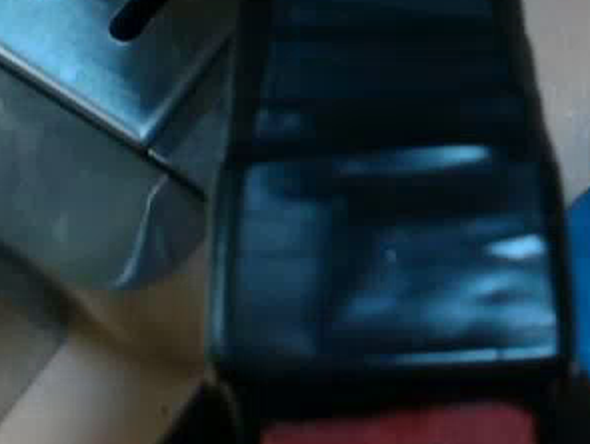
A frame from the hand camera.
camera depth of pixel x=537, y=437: 9.1 cm
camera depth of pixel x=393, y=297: 8.7 cm
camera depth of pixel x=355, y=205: 8.9 cm
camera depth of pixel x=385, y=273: 8.8 cm
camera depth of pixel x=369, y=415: 8.8 cm
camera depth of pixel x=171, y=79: 19.0 cm
